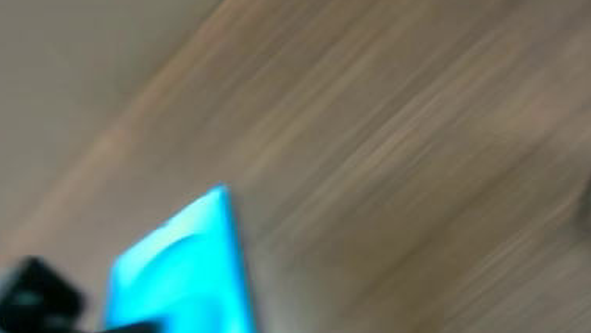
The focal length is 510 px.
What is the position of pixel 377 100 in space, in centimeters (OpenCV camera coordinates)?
(7.2, -5.6, 44.1)

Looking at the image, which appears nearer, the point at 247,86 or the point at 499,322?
the point at 499,322

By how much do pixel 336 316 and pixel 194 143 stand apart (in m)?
0.228

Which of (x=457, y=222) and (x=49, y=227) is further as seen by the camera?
(x=49, y=227)

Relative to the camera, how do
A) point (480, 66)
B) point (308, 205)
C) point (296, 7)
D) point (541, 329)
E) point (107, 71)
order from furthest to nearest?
point (107, 71) → point (296, 7) → point (308, 205) → point (480, 66) → point (541, 329)

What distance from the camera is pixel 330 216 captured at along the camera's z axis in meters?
0.432

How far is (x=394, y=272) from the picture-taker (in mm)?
394

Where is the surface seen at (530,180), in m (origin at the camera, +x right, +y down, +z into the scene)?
(0.176, 0.010, 0.365)

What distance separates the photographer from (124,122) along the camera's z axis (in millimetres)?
571

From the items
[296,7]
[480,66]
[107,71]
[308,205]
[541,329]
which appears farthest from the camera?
[107,71]

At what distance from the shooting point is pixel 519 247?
356 millimetres

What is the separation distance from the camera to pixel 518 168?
372 millimetres

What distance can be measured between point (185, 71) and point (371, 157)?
0.767 feet

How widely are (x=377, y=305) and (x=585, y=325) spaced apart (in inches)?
5.92

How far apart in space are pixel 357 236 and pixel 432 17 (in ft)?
0.651

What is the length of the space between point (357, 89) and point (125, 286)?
293 millimetres

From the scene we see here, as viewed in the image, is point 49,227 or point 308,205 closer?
point 308,205

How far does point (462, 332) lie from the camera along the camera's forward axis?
14.11 inches

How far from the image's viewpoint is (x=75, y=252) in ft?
1.823

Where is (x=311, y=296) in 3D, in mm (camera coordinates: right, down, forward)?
(14, 109, 420)

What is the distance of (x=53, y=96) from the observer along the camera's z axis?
0.530m

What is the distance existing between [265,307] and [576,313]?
0.247 meters

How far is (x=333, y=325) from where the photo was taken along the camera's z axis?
40.4 centimetres
